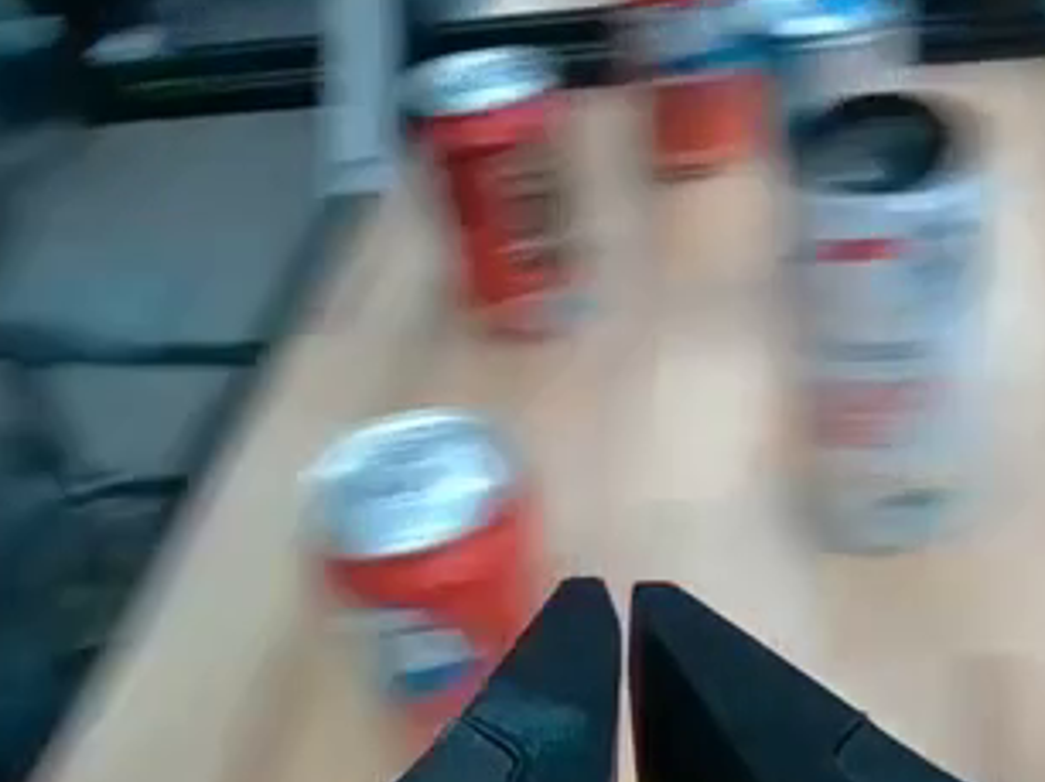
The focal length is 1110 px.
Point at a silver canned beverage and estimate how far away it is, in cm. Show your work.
Location: (889, 268)
Edges: (793, 324), (981, 324)
Apparent size = 981 - 793 = 188 px
Actual size ≈ 5.8 cm
Depth = focal length * actual size / apparent size = 1110 * 5.8 / 188 = 34.2 cm
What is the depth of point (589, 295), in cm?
55.4
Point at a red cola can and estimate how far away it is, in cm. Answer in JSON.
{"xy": [691, 35], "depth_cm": 55.3}
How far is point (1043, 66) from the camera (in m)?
0.62
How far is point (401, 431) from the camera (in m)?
0.32
